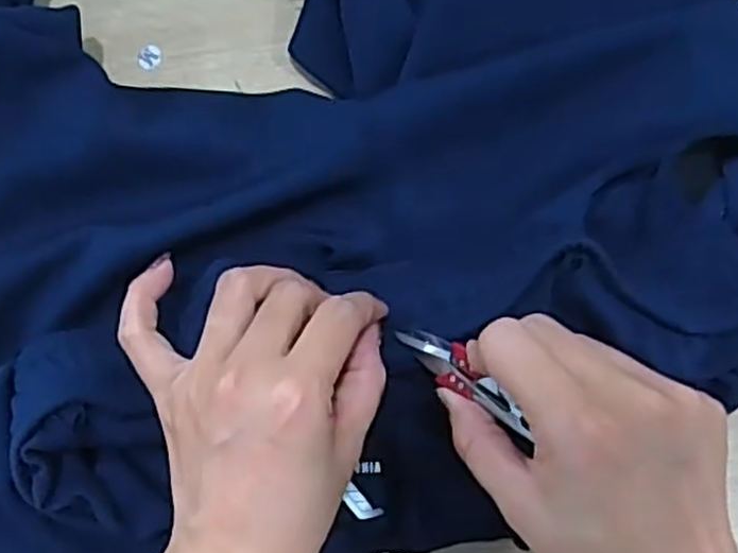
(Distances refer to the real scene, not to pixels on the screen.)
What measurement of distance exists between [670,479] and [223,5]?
291 mm

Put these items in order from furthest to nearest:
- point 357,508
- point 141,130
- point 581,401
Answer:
point 141,130, point 357,508, point 581,401

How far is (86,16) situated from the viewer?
386mm

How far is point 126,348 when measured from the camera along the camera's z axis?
298mm

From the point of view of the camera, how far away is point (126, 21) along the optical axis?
15.35 inches

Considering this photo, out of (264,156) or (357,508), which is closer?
(357,508)

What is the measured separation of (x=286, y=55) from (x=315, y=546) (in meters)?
0.229

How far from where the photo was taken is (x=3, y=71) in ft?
1.113

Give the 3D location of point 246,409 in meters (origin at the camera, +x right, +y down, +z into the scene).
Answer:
(-0.043, 0.047, 0.270)

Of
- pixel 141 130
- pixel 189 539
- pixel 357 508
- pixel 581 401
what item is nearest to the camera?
pixel 581 401

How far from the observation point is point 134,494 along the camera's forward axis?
1.068 feet

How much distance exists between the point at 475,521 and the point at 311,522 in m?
0.079

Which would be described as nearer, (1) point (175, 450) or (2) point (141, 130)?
(1) point (175, 450)

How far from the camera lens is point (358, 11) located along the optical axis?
37.8 centimetres

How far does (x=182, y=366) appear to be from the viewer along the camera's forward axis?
0.298m

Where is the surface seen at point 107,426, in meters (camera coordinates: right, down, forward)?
(-0.109, 0.062, 0.314)

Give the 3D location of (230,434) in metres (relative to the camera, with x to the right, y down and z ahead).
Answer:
(-0.049, 0.057, 0.271)

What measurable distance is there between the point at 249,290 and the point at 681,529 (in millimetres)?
175

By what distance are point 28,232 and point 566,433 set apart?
0.795 feet

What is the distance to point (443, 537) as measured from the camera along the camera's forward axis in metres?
0.327

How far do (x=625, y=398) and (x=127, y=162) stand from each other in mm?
232

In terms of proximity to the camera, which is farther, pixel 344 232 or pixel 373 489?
pixel 344 232

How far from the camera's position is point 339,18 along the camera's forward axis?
1.242 ft
